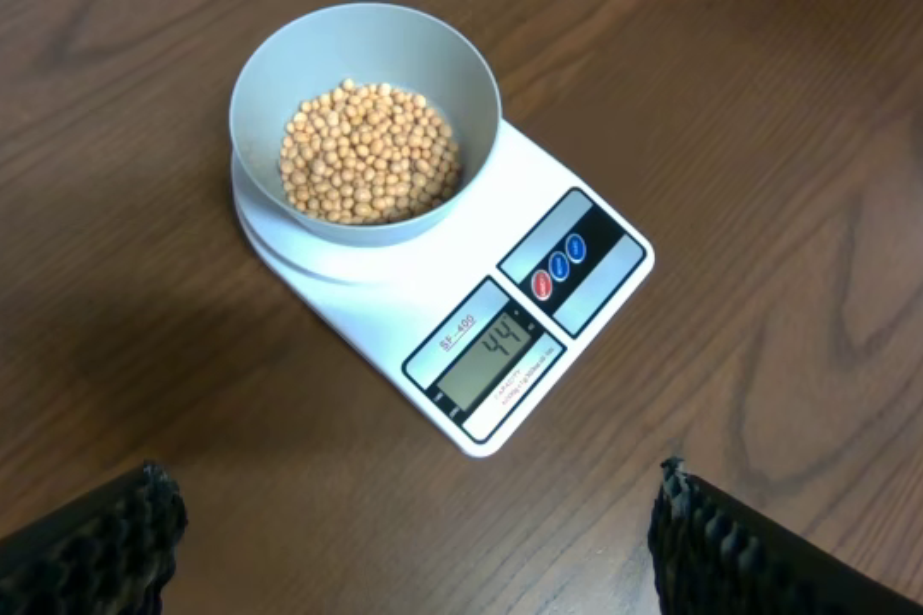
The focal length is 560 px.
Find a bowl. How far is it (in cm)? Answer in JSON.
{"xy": [376, 43], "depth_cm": 28.0}
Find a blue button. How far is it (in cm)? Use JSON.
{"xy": [575, 241], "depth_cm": 30.0}
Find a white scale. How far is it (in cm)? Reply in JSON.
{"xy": [472, 308], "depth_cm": 28.3}
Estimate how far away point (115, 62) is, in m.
0.351
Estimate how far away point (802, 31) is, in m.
0.376
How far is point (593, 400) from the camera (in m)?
0.291
